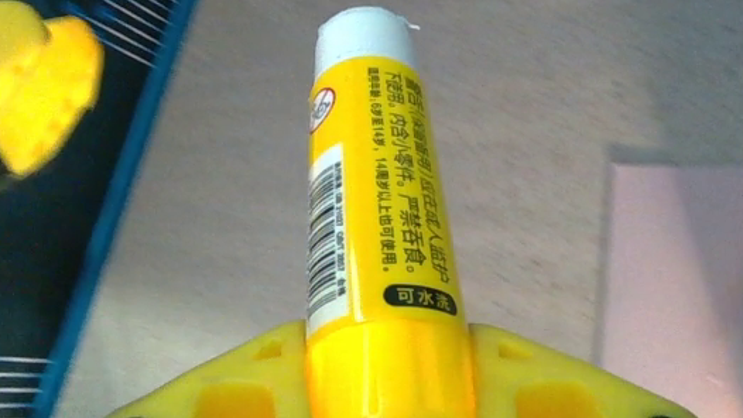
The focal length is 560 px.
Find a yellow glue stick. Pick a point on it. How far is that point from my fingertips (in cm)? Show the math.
Where the fingertips would meet: pixel (395, 357), depth ≈ 9.3 cm
Yellow glue stick: pixel (390, 376), depth ≈ 7.0 cm
Forward = object depth − fingertip depth = 7.0 − 9.3 = -2.3 cm
Right of the fingertips ≈ -0.1 cm
Down from the fingertips ≈ -0.6 cm
Total distance = √(forward² + right² + down²) = √((-2.3)² + (-0.1)² + (-0.6)²) = 2.4 cm
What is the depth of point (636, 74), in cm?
39.4
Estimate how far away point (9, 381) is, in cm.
68.3
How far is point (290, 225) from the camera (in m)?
0.540
